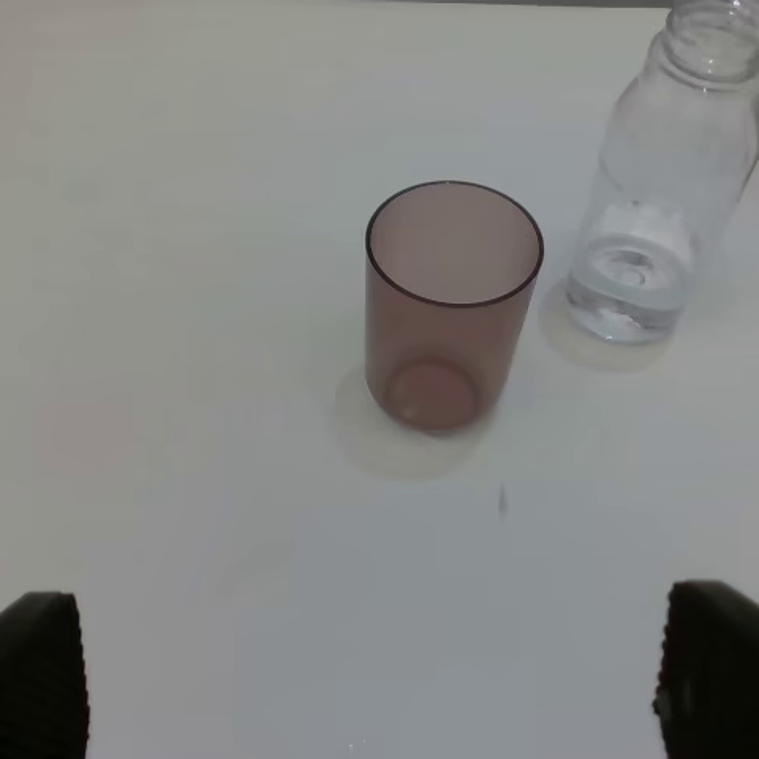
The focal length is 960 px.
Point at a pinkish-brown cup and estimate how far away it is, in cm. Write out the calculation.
Position in the image: (453, 309)
Edges: (366, 307), (527, 307)
Size in pixels = 527 - 366 = 161 px
Actual size: about 6.1 cm
Distance from the camera = focal length * actual size / size in pixels = 960 * 6.1 / 161 = 36.4 cm
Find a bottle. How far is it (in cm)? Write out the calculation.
Position in the image: (664, 174)
Edges: (601, 144), (742, 191)
Size in pixels = sqrt((742 - 601)^2 + (191 - 144)^2) = 149 px
Actual size: about 6.0 cm
Distance from the camera = focal length * actual size / size in pixels = 960 * 6.0 / 149 = 38.7 cm
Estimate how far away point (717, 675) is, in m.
0.100
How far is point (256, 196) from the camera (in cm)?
51.9
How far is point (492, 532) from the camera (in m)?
0.386
